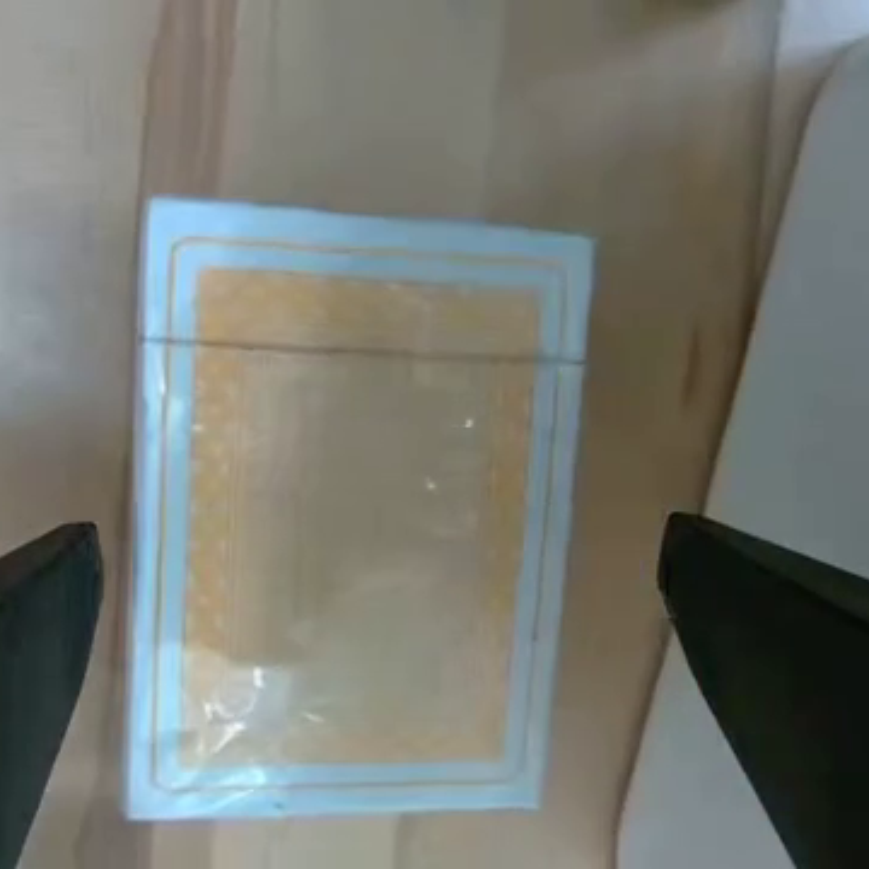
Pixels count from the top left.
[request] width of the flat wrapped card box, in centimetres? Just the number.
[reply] 6.8
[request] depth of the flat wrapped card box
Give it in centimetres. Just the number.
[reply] 12.0
